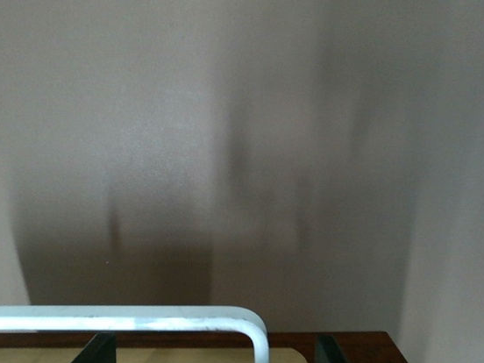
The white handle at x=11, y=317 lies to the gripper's left.
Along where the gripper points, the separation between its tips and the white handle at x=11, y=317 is 1.0 centimeters.
